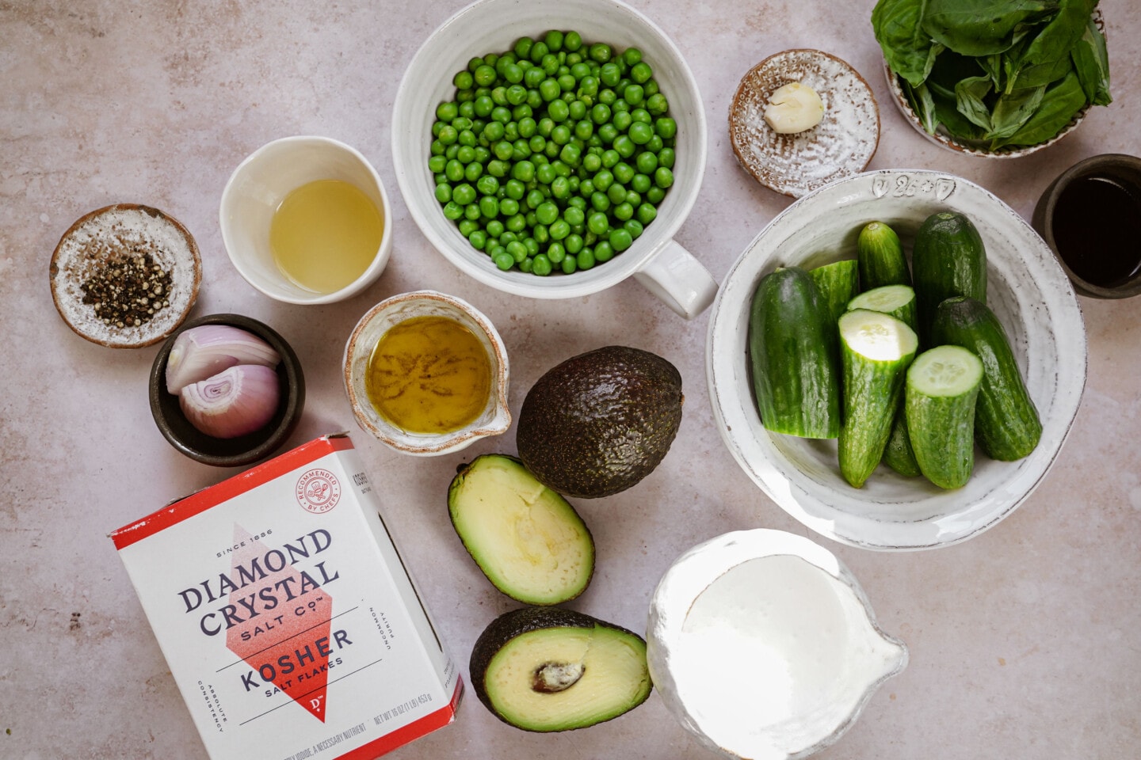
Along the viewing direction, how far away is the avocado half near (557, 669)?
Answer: The camera is 19.4 inches from the avocado half near (557, 669).
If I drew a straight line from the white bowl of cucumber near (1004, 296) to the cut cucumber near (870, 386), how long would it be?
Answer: About 4.0 inches, straight-line.
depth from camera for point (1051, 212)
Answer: That's 20.5 inches.
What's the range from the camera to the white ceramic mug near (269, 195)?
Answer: Its depth is about 20.6 inches.
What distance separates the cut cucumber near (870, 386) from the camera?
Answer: 18.2 inches or so.
